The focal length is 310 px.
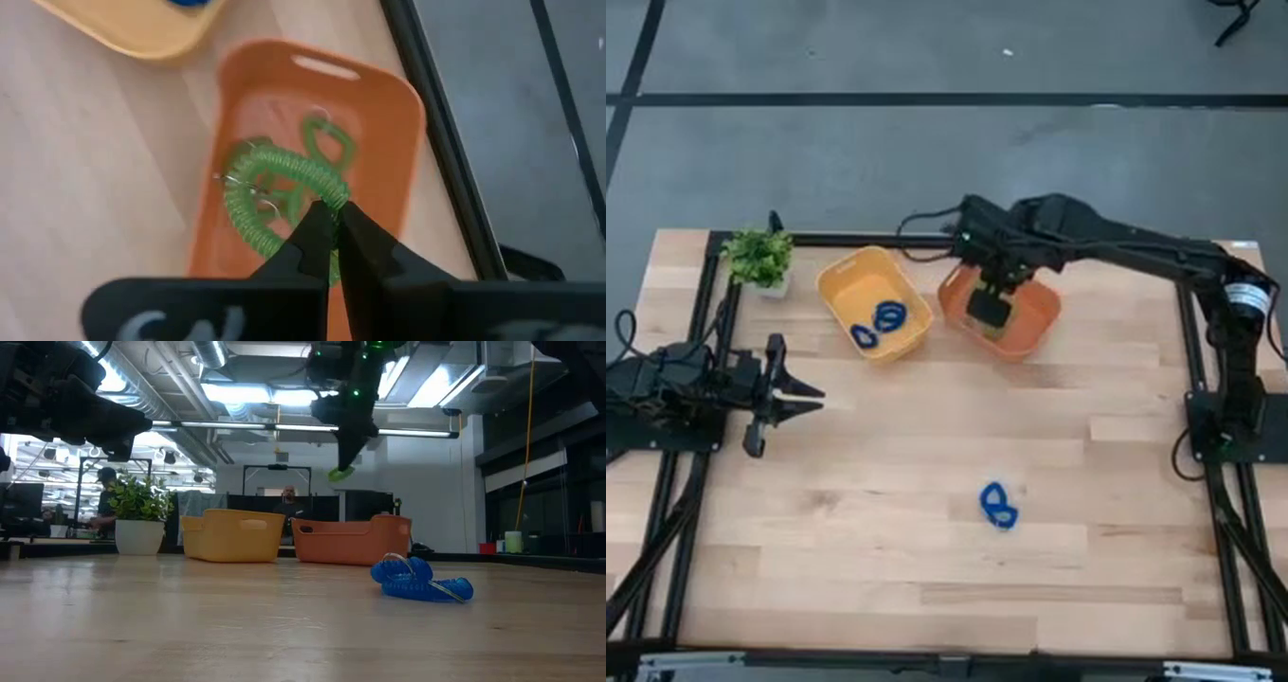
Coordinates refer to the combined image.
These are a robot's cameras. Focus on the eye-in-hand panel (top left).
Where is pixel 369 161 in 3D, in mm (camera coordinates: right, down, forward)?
(60, -9, 281)

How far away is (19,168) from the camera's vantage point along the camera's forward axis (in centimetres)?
23.3

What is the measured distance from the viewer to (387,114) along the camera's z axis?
0.252 metres

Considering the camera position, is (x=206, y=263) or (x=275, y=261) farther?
(x=206, y=263)

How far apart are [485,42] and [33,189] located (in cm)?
100.7

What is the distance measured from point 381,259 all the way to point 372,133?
0.222m

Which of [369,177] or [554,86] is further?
[554,86]

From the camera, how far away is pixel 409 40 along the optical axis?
0.278 m

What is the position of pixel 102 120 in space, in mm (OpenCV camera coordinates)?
(-162, -42, 246)

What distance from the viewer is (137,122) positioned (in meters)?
0.253

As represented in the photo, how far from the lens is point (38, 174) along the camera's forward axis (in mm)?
237

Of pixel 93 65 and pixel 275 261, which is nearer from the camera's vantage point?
pixel 275 261

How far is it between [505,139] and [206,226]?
93.9 cm

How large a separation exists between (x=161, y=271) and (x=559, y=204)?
1170 millimetres

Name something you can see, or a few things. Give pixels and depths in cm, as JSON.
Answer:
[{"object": "orange tray", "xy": [393, 142], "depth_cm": 25.1}]

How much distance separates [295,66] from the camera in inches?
8.91

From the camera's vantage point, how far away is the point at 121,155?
0.824ft

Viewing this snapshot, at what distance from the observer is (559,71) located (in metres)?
0.925
